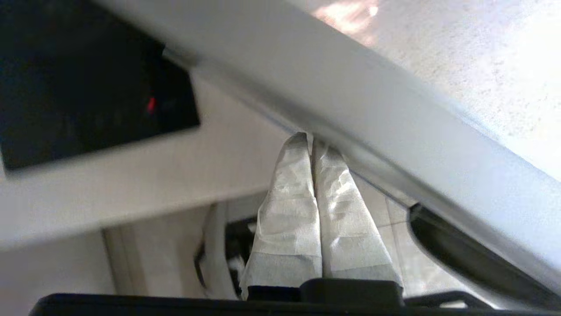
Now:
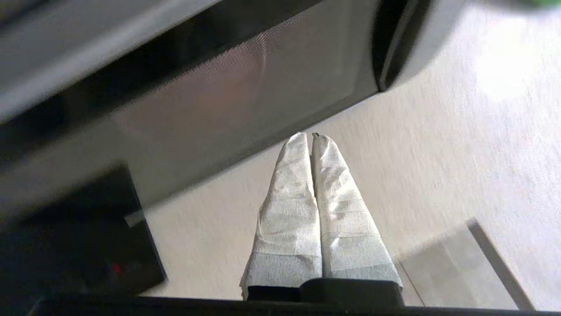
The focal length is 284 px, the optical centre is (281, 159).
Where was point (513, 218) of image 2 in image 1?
[541, 136]
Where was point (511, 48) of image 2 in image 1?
out of view
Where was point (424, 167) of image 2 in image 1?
[478, 68]
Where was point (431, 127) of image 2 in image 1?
[498, 29]
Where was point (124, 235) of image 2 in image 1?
[163, 67]
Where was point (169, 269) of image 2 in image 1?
[203, 112]
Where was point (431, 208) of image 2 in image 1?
[469, 109]
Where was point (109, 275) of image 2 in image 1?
[142, 104]
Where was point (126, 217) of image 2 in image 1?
[168, 51]
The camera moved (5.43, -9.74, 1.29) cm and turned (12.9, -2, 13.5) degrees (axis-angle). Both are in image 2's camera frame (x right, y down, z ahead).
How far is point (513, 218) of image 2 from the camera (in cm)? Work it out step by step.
Same point in image 1: (541, 136)
Lens distortion: small
Corrected for the turn = (541, 136) rotated by (-12.9, 2, -13.5) degrees = (550, 137)
Parallax in y = 137 - 218 = -81 px
Pixels from centre = 137 - 159 = -22 px
Depth = (focal length * move down - pixels from centre * move ahead) / parallax = (284 * (-9.74) - (-22) * 1.29) / (-81) = (-2766.16 - (-28.38)) / (-81) = -2737.78 / (-81) = 33.8 cm
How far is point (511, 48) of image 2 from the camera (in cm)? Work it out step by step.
Same point in image 1: out of view, so can't triangulate
Estimated depth ≈ 35.2 cm
